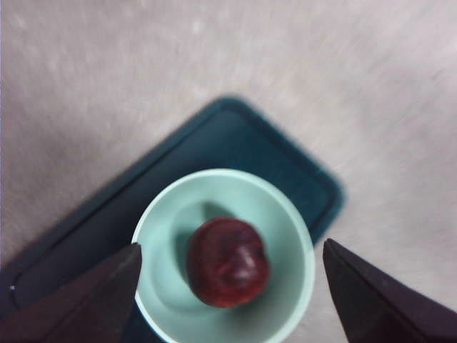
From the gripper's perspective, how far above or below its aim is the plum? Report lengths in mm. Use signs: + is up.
-59

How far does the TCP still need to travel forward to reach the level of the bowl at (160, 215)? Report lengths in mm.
105

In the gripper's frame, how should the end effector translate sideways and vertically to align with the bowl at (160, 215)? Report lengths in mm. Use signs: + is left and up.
[55, -42]

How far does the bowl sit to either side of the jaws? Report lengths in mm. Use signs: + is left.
55

